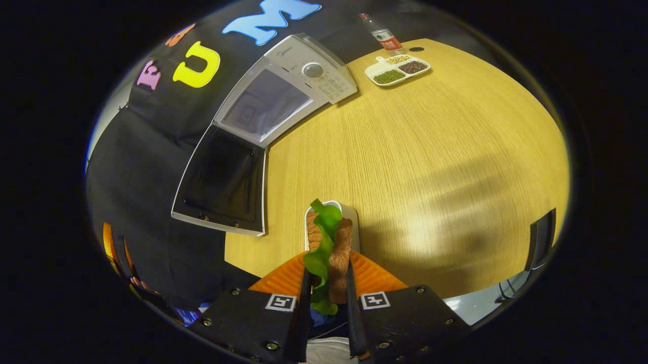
Which is farther from the spot the photo was taken from, the spot at pixel (412,177) or the spot at pixel (290,178)? The spot at pixel (290,178).
Farther one, the spot at pixel (364,158) or the small white plate at (349,212)? The spot at pixel (364,158).
Which one's further back, the spot at pixel (409,104) or the wooden table at (430,151)? The spot at pixel (409,104).
distance camera the spot at pixel (238,276) Around 74.3 cm.
What is the distance between the camera and the spot at pixel (383,94)? Around 26.8 cm.
Estimate how far from the lens the spot at pixel (417,80) is. Around 21.9 cm.
